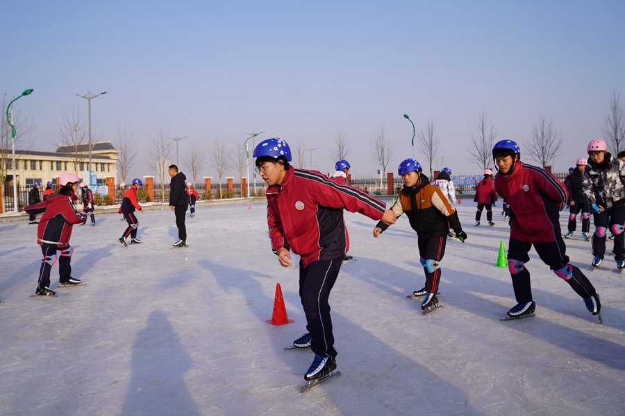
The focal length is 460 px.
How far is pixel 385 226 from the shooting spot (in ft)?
17.0

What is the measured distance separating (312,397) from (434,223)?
3.30 m

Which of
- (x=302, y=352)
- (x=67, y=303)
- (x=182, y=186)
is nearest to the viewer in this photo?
(x=302, y=352)

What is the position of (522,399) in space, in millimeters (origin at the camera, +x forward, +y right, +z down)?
(3488, 1592, 1450)

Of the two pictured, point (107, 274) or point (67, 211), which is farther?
point (107, 274)

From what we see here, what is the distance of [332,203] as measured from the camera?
13.0 feet

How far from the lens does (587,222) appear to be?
12562 millimetres

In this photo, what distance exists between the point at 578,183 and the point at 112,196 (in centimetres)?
3469

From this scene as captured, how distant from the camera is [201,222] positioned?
67.3 feet

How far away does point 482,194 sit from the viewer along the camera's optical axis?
16.3 metres

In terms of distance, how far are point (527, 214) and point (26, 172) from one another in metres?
75.2

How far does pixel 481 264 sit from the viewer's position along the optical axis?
935cm

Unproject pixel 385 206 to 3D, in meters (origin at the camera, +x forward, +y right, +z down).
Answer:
(4.02, 0.63, -0.01)

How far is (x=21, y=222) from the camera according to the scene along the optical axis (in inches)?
933

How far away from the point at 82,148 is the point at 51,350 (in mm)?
66753

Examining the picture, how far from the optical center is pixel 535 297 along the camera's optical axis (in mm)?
6621

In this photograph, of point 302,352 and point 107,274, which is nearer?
point 302,352

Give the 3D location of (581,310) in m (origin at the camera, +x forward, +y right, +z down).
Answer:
(5.86, 3.42, 1.30)

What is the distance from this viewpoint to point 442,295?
6.92 metres

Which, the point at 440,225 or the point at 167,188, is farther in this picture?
the point at 167,188

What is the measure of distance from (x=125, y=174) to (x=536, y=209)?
4853 cm

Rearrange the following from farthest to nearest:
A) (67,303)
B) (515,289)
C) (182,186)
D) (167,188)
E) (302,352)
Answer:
(167,188) > (182,186) > (67,303) > (515,289) > (302,352)

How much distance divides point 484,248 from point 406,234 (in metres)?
3.65
